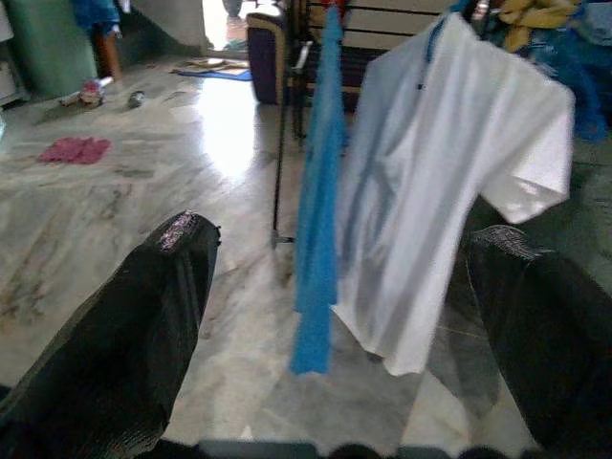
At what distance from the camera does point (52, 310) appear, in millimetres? 1000
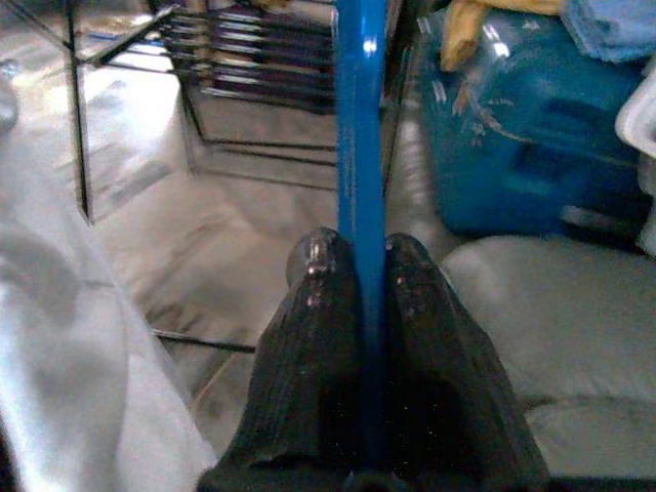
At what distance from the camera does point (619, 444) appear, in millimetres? 266
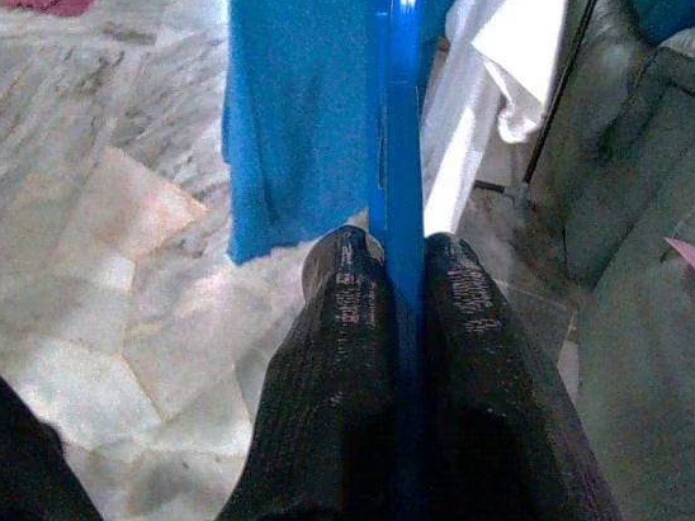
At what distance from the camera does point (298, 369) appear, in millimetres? 62
